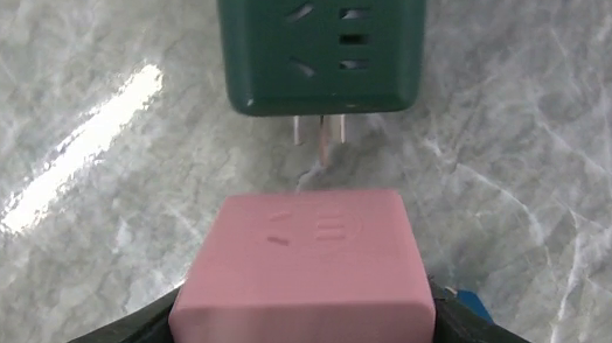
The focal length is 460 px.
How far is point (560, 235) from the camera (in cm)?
22.8
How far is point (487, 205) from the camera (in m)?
0.22
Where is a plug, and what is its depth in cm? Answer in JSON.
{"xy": [301, 337], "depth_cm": 10.3}
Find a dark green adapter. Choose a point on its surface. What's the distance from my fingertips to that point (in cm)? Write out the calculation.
Where the fingertips would meet: at (311, 287), depth ≈ 14.9 cm
Dark green adapter: at (321, 28), depth ≈ 11.8 cm
Ahead = object depth - fingertip depth = 11.8 - 14.9 = -3.1 cm
Right of the fingertips ≈ 0.4 cm
Down from the fingertips ≈ -7.0 cm
Total distance = sqrt(ahead^2 + right^2 + down^2) = sqrt((-3.1)^2 + 0.4^2 + (-7.0)^2) = 7.7 cm
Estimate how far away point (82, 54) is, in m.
0.17
